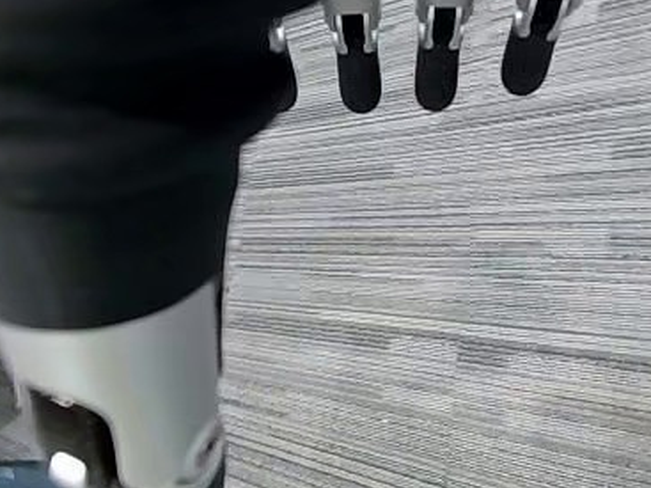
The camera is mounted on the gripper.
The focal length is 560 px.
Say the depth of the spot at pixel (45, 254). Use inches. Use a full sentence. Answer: The z-distance from the camera to the spot at pixel (45, 254) is 2.1 inches.
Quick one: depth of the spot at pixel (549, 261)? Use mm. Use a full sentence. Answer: The spot at pixel (549, 261) has a depth from the camera of 645 millimetres.
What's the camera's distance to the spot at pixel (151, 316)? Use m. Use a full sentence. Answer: The spot at pixel (151, 316) is at a depth of 0.063 metres.
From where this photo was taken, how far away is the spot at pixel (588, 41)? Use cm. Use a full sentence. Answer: From the lens, the spot at pixel (588, 41) is about 65.3 centimetres away.
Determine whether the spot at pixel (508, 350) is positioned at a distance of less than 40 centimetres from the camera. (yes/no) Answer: No
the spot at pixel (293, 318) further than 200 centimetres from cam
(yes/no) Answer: No
